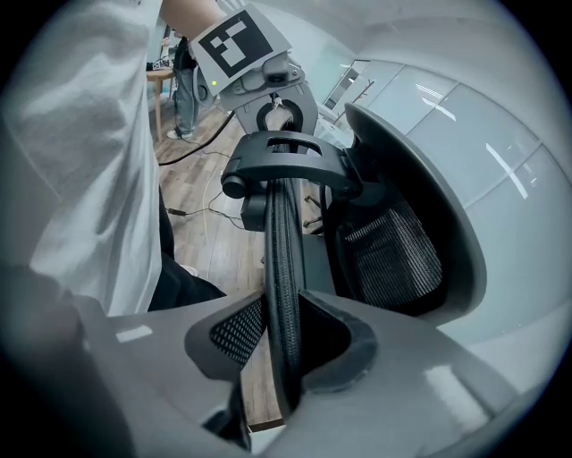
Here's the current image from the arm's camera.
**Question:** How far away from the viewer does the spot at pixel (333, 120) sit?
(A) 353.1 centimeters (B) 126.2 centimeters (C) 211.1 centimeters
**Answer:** (C) 211.1 centimeters

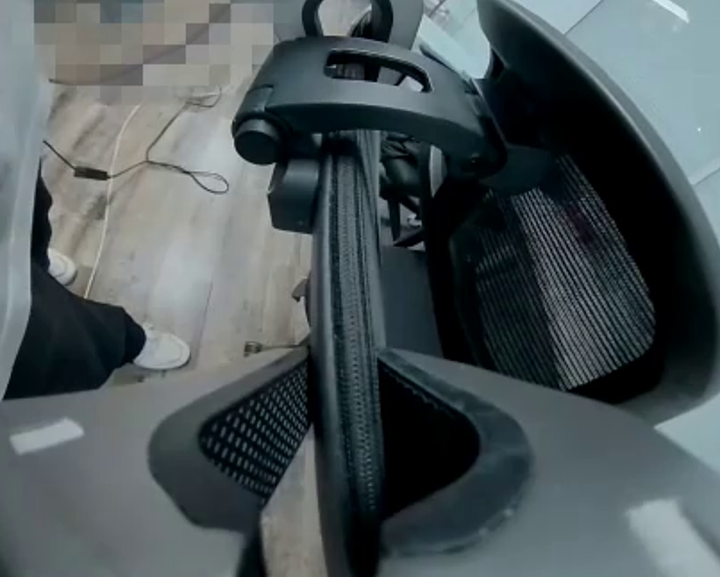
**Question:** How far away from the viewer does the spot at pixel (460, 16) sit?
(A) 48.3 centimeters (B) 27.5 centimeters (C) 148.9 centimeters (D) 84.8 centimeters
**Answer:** (C) 148.9 centimeters

